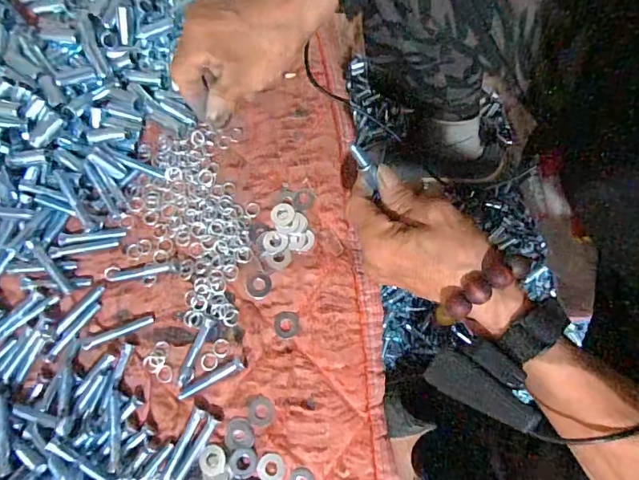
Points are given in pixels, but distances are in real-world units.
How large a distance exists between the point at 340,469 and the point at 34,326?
0.885 feet

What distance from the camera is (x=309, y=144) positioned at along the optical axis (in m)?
0.422

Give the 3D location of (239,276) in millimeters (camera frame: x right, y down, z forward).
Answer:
(-68, 31, 383)

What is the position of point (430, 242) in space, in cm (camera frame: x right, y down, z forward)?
(7.7, 0.2, 31.7)

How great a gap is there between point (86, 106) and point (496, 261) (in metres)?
0.365

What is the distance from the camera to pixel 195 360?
36.5cm

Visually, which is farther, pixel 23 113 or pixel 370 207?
pixel 23 113

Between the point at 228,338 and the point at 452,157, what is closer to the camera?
the point at 228,338

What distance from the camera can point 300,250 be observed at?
39.6cm

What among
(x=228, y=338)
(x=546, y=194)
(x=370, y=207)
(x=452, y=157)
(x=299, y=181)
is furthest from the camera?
(x=452, y=157)

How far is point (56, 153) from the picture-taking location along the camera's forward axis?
394mm

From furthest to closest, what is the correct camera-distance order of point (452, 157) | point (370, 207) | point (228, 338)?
1. point (452, 157)
2. point (228, 338)
3. point (370, 207)

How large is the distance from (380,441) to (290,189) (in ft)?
0.735

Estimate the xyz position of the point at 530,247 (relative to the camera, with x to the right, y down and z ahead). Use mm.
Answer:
(354, 13, 760)

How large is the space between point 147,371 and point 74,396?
57mm

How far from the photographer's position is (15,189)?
1.254ft

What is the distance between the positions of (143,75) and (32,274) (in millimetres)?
204

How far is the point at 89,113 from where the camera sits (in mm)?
403

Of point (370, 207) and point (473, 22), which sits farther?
point (473, 22)

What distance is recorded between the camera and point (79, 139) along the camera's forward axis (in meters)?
0.402

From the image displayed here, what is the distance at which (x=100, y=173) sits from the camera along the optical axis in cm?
39.9

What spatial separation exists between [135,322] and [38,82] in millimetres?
226

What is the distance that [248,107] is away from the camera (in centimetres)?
42.7
